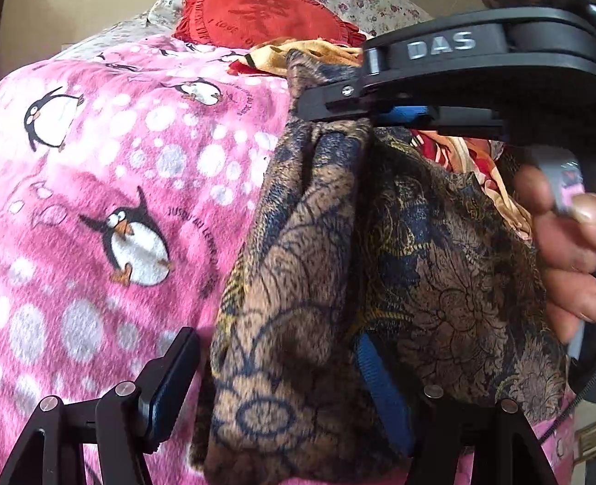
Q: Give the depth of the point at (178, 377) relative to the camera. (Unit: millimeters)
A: 78 millimeters
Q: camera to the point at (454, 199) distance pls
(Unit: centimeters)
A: 25.0 centimeters
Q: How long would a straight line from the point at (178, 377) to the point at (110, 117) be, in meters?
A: 0.160 meters
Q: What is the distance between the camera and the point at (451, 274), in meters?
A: 0.182 meters
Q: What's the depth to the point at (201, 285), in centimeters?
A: 12.5 centimeters
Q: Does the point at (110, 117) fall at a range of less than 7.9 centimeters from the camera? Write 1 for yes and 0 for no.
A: 0
